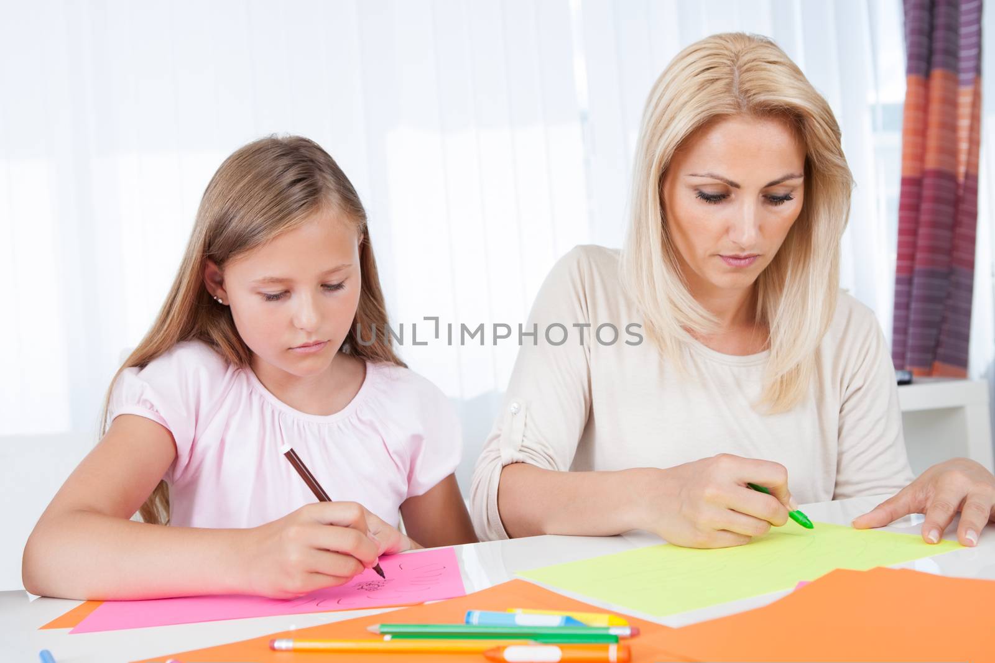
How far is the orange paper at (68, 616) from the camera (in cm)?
69.9
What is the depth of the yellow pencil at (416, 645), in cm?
56.2
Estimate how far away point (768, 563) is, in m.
0.746
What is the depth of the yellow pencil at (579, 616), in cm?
58.0
